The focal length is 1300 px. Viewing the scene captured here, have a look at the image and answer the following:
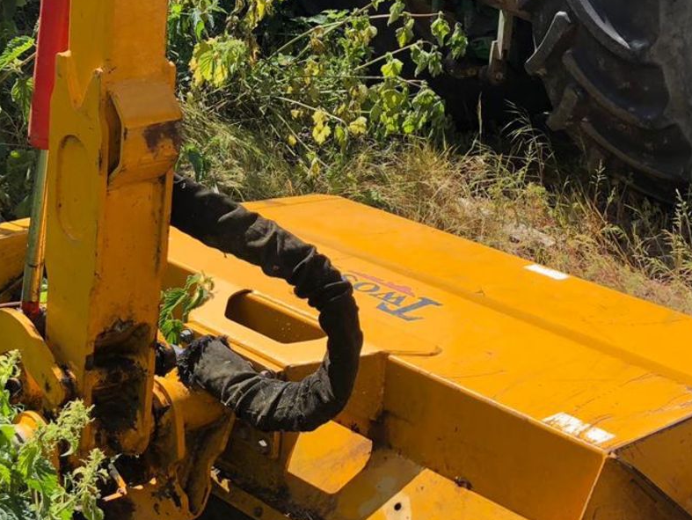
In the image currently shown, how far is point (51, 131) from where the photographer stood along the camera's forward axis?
1.75m

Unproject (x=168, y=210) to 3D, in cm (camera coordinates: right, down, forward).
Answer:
(-24, -7, 176)

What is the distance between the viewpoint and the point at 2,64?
243 cm

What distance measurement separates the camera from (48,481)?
5.60ft

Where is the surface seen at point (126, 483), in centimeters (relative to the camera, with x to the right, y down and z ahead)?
(-32, 32, 192)

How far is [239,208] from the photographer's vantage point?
1.80 metres

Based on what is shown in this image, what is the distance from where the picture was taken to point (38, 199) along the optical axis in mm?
1857

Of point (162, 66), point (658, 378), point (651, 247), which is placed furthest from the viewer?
point (651, 247)

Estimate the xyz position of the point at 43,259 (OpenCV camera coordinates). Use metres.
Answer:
(-0.43, 0.00, 1.87)

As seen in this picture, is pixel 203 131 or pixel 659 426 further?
pixel 203 131

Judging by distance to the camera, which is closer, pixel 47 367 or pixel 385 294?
pixel 47 367

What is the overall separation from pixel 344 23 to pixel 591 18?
0.97 m

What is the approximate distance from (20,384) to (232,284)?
1.92 ft

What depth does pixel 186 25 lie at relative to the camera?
384 cm

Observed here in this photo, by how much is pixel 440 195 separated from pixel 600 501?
2.21 meters

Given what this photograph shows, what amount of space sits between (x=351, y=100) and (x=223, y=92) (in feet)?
1.39

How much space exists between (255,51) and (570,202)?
1.10m

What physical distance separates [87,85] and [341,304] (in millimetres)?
463

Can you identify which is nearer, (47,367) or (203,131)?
(47,367)

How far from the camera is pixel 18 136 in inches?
141

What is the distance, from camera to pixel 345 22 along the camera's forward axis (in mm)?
4077

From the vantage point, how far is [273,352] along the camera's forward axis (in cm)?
219

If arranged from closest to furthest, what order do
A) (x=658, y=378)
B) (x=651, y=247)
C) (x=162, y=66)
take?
(x=162, y=66) → (x=658, y=378) → (x=651, y=247)
